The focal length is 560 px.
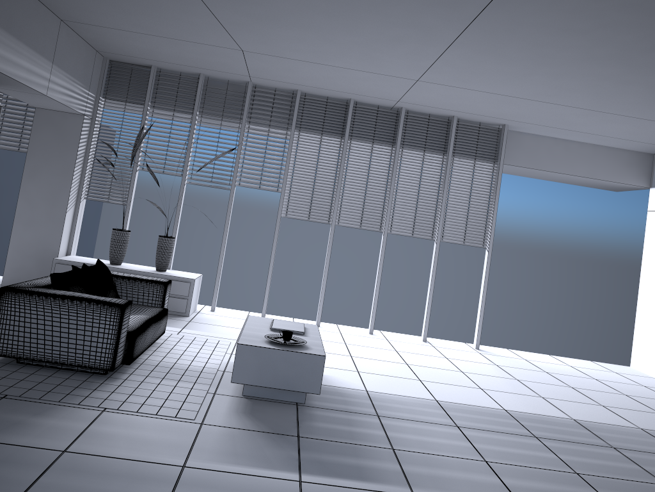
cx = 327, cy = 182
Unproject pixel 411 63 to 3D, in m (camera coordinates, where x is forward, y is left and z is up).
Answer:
(5.66, -0.84, 1.20)

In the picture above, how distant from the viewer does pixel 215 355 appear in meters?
5.12

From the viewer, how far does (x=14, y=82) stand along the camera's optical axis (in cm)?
542

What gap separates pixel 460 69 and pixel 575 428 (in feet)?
11.0

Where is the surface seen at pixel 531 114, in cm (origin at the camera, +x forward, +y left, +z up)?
(696, -252, 85)

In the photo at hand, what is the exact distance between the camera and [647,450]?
14.2 ft

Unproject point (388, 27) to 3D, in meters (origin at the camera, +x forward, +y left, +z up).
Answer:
(4.77, -0.52, 1.32)

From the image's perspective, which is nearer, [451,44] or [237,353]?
[237,353]

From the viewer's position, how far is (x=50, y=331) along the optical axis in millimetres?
3984

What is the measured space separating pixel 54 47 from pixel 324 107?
3.46 metres

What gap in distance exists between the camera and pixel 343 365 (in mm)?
5507

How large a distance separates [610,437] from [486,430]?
114 cm

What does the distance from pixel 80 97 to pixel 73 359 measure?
3.87 meters

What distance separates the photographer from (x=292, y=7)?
4.66 m

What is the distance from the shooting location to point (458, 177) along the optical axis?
775cm

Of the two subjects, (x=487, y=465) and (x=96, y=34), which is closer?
(x=487, y=465)

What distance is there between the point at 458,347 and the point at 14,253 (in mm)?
5738

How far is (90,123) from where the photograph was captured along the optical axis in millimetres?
7319

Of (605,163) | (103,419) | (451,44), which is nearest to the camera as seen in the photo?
(103,419)

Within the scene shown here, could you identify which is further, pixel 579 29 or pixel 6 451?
pixel 579 29

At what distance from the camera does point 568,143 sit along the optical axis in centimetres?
810

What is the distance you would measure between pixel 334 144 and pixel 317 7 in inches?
128

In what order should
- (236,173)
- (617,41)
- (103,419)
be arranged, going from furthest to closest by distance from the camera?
1. (236,173)
2. (617,41)
3. (103,419)
